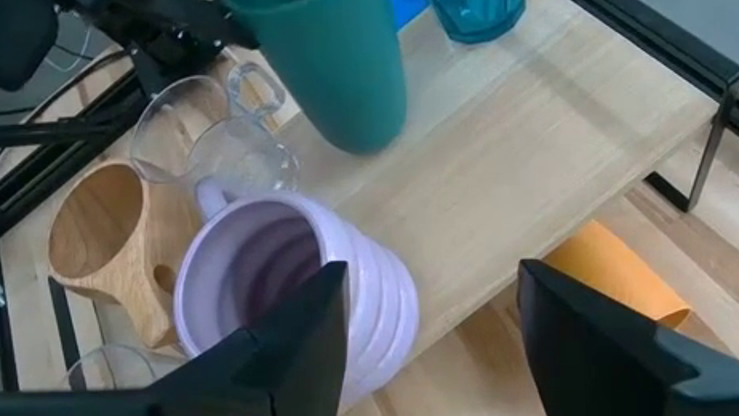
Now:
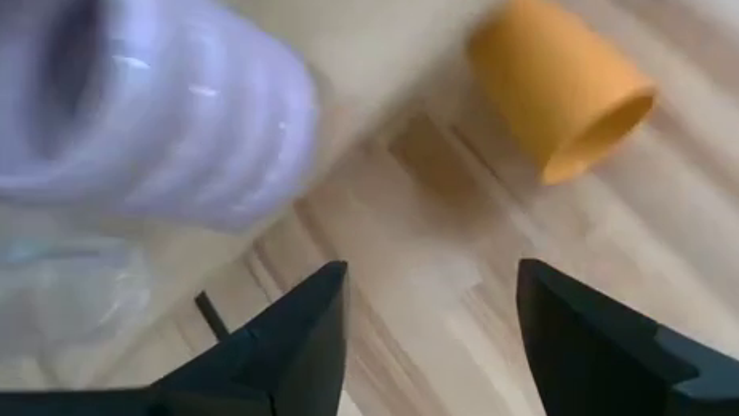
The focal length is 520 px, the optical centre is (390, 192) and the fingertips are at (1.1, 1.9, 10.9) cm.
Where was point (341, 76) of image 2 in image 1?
[438, 279]
